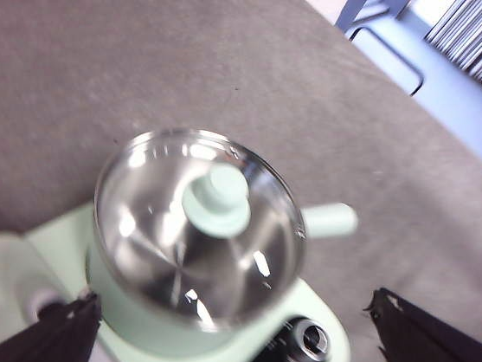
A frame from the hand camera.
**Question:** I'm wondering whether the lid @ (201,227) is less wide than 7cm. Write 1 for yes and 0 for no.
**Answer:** 0

